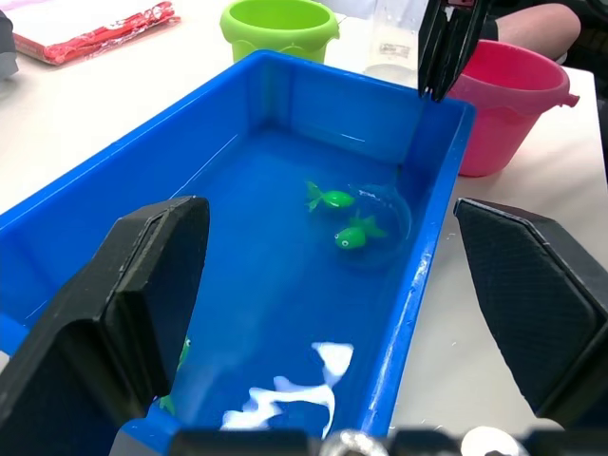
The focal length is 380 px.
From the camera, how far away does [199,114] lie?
26.0cm

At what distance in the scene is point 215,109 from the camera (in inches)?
10.84

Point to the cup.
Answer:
(398, 40)

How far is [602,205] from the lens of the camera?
0.32m

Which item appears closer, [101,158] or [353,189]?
[101,158]

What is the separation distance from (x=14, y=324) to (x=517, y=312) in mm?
170

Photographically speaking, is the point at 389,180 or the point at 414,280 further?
the point at 389,180

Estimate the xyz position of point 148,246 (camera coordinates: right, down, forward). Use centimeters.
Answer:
(-2.6, 0.4, 6.4)

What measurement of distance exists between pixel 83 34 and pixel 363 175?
0.41 meters

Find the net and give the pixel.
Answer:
(382, 215)

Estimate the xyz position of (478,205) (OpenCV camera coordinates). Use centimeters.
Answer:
(4.2, -0.5, 8.8)

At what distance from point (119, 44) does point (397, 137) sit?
16.31 inches

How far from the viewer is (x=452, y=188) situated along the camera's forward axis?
0.681 feet

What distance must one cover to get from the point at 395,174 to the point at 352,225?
71mm

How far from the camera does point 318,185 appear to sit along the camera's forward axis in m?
0.29

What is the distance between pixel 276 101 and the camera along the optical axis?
31.5cm

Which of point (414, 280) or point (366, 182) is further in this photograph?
point (366, 182)

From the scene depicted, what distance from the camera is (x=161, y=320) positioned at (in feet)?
0.21

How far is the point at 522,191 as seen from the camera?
326 millimetres
